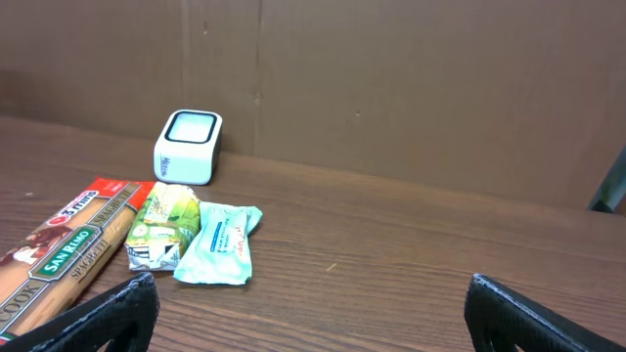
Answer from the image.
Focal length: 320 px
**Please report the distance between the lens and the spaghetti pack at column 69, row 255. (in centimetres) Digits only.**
29.8

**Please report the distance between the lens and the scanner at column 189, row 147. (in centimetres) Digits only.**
49.2

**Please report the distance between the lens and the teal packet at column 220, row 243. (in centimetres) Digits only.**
34.2

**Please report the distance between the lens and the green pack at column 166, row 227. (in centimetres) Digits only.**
34.2

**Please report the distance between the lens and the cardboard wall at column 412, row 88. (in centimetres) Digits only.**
56.3

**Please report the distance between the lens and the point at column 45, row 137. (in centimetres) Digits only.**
60.7

